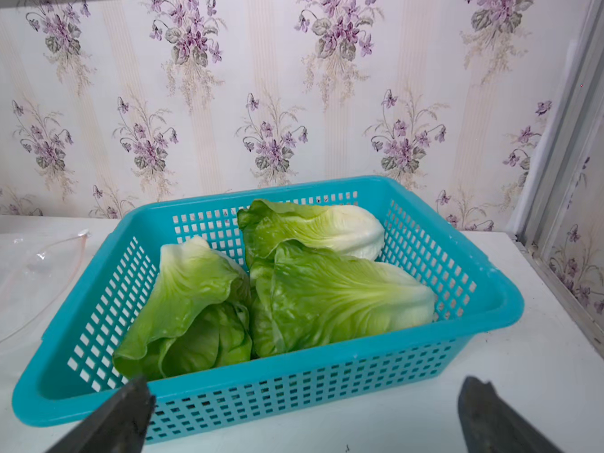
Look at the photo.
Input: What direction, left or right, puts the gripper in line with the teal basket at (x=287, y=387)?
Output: Left
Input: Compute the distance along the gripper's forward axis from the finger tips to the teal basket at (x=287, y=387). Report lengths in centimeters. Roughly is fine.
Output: 9 centimeters
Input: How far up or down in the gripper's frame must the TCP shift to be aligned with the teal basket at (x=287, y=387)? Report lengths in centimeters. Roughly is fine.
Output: Down: 12 centimeters
